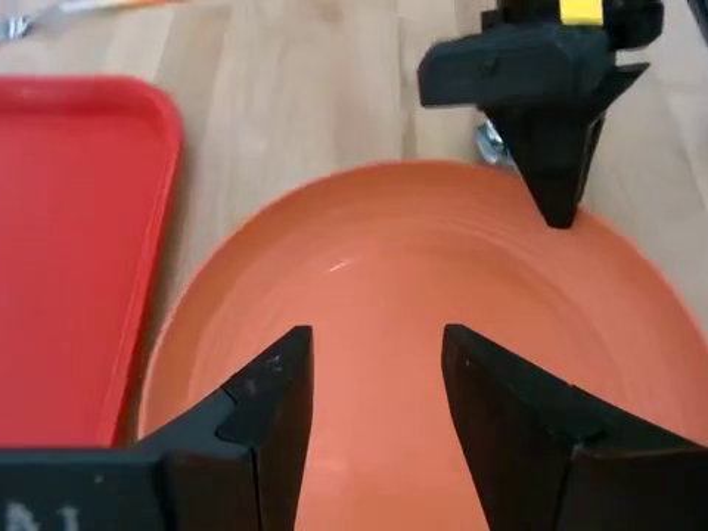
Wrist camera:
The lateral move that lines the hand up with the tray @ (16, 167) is 9.4 in to the left.
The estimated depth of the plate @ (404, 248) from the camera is 11.3 in.
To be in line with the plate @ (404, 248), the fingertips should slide 1.2 in to the right.
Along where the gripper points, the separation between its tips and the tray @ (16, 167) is 9.7 in.
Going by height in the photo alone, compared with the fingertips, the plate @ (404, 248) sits higher.
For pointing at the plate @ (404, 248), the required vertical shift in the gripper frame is down.
